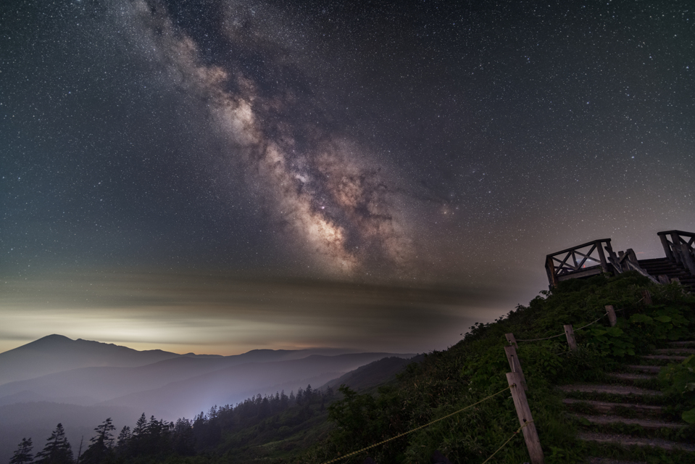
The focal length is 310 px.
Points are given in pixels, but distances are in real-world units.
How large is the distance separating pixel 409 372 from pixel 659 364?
9.81 m

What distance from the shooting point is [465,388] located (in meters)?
8.08

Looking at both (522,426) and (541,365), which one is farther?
(541,365)

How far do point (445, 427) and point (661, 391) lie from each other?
13.6ft

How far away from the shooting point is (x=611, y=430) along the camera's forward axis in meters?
5.41

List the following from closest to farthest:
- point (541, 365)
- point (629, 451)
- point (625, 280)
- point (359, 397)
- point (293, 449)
point (629, 451), point (541, 365), point (359, 397), point (625, 280), point (293, 449)

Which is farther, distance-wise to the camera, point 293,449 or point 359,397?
point 293,449

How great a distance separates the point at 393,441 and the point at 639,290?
8915 mm

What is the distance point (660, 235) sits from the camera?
1482 cm

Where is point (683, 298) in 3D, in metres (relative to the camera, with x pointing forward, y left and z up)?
(9.43, -10.06, -1.99)

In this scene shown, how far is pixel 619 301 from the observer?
31.3ft

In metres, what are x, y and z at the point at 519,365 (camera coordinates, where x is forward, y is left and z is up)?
(7.00, -3.86, -2.99)

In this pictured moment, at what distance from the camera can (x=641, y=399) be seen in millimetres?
5952

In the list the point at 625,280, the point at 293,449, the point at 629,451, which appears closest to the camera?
the point at 629,451

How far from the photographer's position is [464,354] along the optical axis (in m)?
11.8

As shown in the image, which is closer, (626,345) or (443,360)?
(626,345)

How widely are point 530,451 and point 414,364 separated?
35.8 feet

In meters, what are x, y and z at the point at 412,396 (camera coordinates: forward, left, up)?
(9.43, -1.98, -4.97)

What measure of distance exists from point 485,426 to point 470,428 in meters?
0.29

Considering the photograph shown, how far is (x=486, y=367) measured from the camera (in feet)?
25.5

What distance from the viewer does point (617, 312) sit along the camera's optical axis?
31.1 ft

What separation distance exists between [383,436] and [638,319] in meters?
7.83

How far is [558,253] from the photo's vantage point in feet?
59.8
